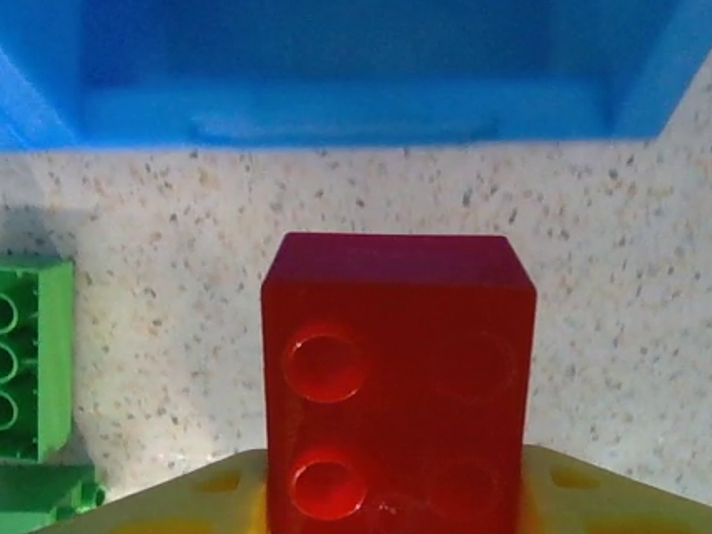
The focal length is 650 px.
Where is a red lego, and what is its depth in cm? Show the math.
Position in the image: (398, 338)
Edge pixels: (268, 434), (521, 434)
Apparent span = 521 − 268 = 253 px
Real span ≈ 3.1 cm
Depth = focal length × real span / apparent span = 650 × 3.1 / 253 = 8.0 cm
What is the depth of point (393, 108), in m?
0.157
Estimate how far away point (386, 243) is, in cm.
8.7
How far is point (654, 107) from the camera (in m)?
0.143
